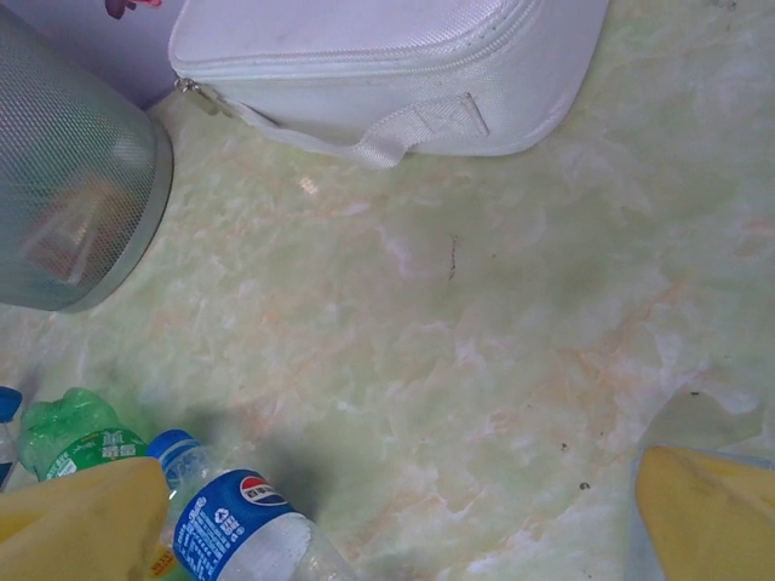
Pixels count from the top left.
Q1. If a divider were set up midway between the green bottle @ [73, 442] and the blue-labelled bottle @ [236, 533], which compartment would the blue-labelled bottle @ [236, 533] end up in, from the camera's view: left or right?
A1. Right

Q2. In a mirrored copy of this image, which would be further right, the green bottle @ [73, 442] or the blue-labelled bottle @ [236, 533]?
A2. The green bottle

